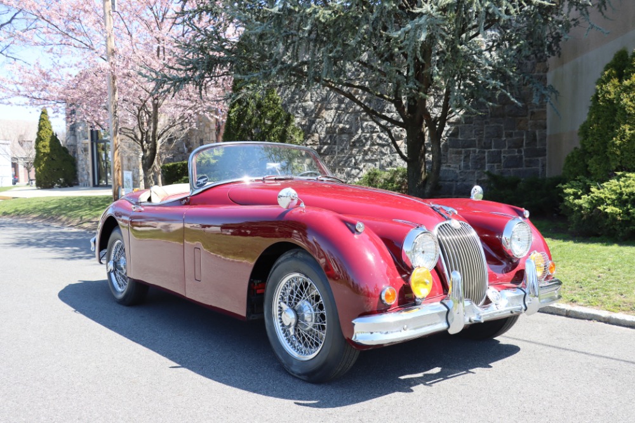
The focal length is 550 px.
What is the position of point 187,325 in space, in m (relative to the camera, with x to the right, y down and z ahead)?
(-1.22, 1.07, 5.14)

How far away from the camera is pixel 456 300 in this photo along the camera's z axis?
11.3 feet

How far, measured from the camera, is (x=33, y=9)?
14.7 m

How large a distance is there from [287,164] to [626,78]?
6.23 m

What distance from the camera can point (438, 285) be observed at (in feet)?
11.9

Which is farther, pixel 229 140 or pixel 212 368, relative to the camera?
pixel 229 140

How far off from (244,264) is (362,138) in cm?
1092

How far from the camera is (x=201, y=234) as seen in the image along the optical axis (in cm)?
446

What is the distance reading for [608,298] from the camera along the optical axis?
18.1 ft

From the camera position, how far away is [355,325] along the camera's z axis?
3.24 meters

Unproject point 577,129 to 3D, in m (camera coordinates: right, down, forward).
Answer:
(5.40, -1.69, 11.34)

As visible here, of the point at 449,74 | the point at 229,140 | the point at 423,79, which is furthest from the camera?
the point at 229,140

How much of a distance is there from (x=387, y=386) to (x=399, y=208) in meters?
1.28

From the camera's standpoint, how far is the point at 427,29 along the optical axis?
24.2ft

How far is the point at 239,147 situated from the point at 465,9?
4.33 metres

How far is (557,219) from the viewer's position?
10.2m

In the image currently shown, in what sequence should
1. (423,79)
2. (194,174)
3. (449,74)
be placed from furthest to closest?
(423,79)
(449,74)
(194,174)

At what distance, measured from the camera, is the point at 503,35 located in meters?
9.62

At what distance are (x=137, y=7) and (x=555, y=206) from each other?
11.7m

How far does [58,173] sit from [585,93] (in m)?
30.2

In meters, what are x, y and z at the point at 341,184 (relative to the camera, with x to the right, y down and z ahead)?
(0.23, -0.26, 5.23)

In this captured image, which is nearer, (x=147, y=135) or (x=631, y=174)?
(x=631, y=174)

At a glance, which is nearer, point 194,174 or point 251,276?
point 251,276
